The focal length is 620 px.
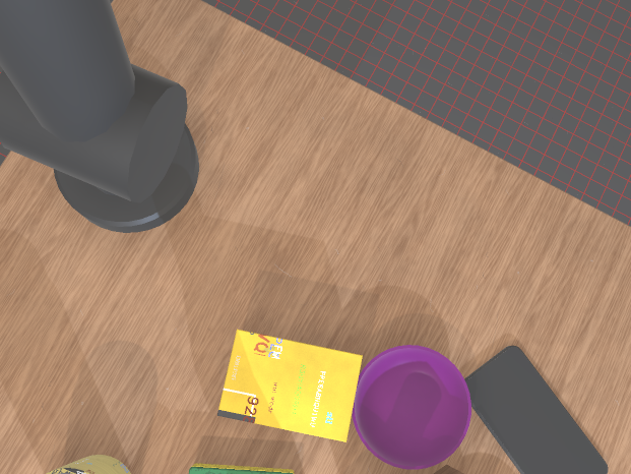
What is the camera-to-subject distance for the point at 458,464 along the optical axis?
0.62 meters

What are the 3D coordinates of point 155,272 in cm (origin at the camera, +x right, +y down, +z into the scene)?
(-16.6, 3.7, 65.1)

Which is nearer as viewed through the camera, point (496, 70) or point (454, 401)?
point (454, 401)

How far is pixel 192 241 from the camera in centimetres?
66.1

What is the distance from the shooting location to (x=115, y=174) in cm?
50.6

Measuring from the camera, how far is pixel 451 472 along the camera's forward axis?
1.930ft

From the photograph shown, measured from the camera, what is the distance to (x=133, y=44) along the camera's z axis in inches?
27.80

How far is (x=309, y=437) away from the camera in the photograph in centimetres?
62.3

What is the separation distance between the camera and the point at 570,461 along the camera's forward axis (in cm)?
62.3

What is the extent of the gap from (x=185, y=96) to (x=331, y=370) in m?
0.28

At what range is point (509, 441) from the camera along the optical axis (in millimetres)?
624

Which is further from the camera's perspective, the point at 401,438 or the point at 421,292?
the point at 421,292

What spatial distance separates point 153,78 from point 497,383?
1.449ft

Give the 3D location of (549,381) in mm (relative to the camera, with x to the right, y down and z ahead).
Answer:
(245, 152, 648)

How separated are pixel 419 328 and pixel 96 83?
39.4 centimetres

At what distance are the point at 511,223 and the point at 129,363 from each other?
431mm
